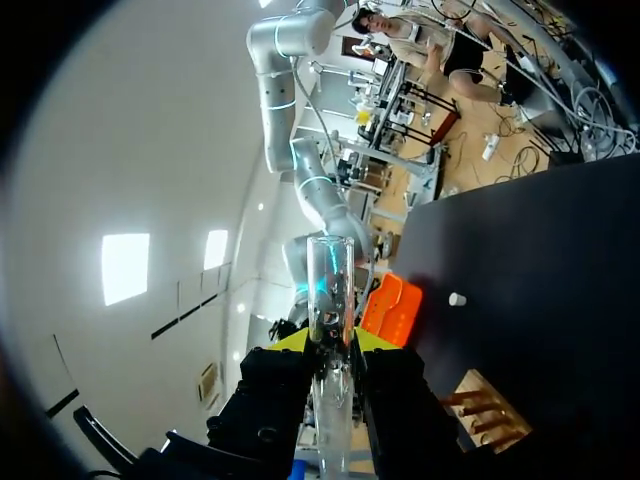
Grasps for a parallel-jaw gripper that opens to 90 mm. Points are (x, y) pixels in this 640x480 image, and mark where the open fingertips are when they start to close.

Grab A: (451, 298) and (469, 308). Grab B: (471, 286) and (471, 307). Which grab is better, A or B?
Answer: A

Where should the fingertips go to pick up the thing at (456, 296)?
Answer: [[458, 312], [463, 288]]

